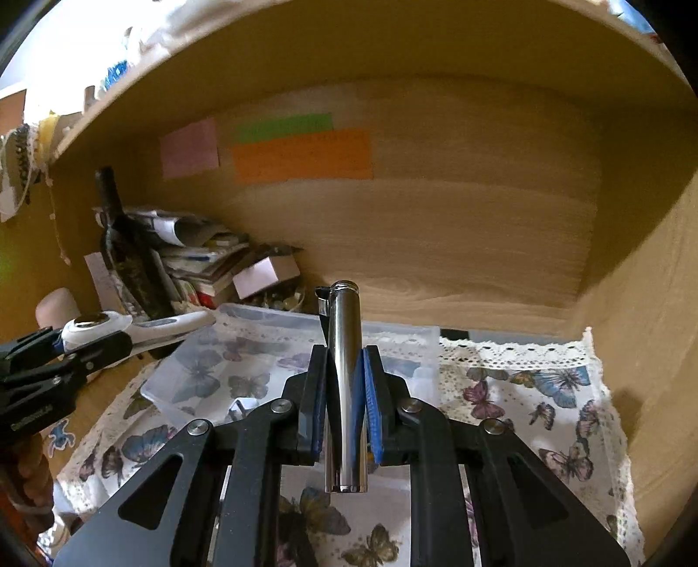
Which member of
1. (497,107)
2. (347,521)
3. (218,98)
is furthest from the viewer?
(218,98)

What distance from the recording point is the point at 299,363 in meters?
0.327

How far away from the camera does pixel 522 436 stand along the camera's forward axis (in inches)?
7.80

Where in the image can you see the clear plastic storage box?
(244,362)

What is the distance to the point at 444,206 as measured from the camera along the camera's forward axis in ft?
1.010

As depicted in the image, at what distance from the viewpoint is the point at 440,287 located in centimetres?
36.5

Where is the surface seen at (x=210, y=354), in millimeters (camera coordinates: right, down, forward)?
(-183, 91, 335)

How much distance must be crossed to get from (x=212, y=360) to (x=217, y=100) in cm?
36.9

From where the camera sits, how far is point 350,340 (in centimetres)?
12.0

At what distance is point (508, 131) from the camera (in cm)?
23.3

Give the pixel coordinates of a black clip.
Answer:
(323, 308)

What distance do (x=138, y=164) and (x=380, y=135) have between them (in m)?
0.490

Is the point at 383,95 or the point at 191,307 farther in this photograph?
the point at 191,307

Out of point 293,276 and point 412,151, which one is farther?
point 293,276

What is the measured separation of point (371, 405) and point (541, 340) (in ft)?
1.089

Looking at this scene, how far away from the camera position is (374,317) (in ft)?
1.376

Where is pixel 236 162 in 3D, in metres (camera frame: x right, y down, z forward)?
(-0.160, -0.193, 0.354)

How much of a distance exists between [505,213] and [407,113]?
17.2 cm

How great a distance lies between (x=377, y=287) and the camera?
394 millimetres
